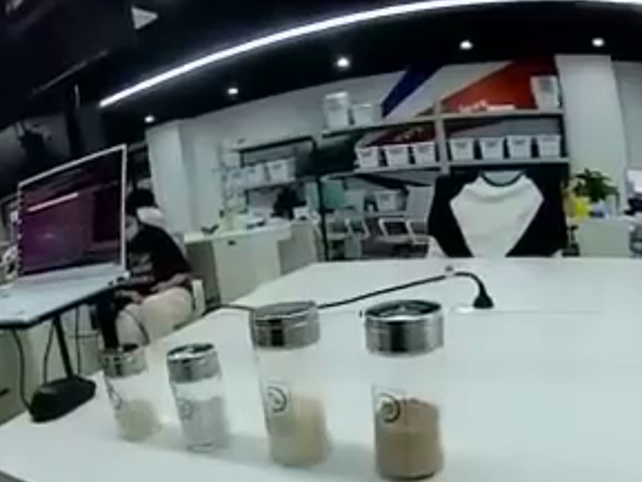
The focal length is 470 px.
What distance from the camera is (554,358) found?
0.498 meters

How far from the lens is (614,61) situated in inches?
173.09

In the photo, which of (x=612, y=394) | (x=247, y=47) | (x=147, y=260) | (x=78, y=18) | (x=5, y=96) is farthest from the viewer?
(x=247, y=47)

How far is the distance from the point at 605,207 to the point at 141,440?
338.9 centimetres

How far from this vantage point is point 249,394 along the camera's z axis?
0.493 meters

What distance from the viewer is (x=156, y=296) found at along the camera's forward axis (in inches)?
88.75

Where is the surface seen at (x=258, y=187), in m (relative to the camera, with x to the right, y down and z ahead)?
(-0.802, -0.716, 6.104)

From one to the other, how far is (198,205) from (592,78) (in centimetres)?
528.4

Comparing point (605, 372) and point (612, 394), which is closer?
point (612, 394)

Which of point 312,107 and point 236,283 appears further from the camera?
point 312,107

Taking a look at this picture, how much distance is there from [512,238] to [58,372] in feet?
6.420

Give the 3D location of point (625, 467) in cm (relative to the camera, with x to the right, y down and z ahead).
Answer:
(23.4, 15.1, 26.4)

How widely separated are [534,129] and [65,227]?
5.091 m

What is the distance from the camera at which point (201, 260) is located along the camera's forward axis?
401.0 cm

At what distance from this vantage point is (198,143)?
6.324 m

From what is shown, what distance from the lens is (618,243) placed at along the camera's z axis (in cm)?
381.7

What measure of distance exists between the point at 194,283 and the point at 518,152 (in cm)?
395.7

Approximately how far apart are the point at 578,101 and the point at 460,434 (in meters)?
5.419

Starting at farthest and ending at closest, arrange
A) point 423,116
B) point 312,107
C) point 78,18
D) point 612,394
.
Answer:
point 312,107, point 423,116, point 78,18, point 612,394

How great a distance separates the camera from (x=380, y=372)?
0.305 m

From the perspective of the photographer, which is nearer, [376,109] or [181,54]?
[181,54]

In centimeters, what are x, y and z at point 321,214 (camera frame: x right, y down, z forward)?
(0.1, -24.1, 418.7)

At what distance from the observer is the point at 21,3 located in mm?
730
